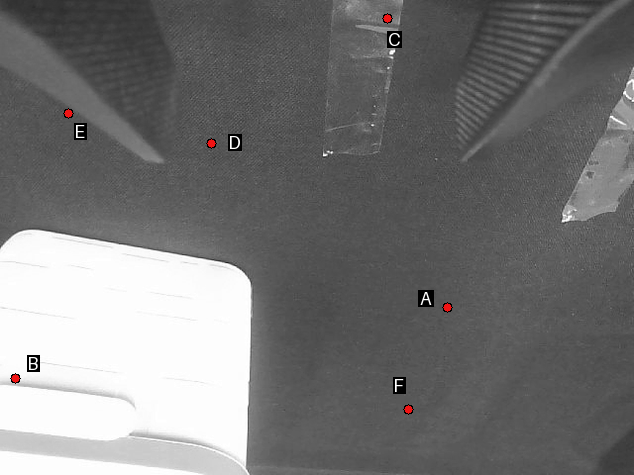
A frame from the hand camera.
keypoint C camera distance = 32.3 centimetres
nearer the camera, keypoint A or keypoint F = Keypoint A
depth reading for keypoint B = 29.8 centimetres
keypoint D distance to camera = 37.8 centimetres
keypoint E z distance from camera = 36.4 centimetres
